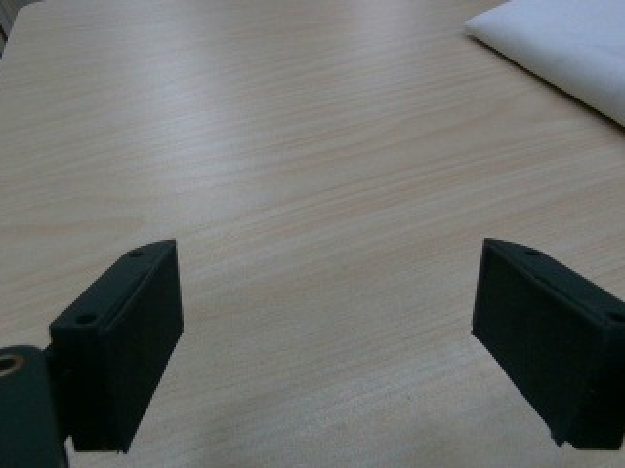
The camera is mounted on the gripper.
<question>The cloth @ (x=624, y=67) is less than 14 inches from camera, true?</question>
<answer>Yes.</answer>
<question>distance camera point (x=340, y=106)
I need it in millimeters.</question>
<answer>Roughly 240 millimeters.</answer>
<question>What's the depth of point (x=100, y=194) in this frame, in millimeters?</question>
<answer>Roughly 188 millimeters.</answer>
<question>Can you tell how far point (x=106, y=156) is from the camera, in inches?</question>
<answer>Roughly 8.2 inches.</answer>
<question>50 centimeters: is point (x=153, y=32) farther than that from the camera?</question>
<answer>No.</answer>
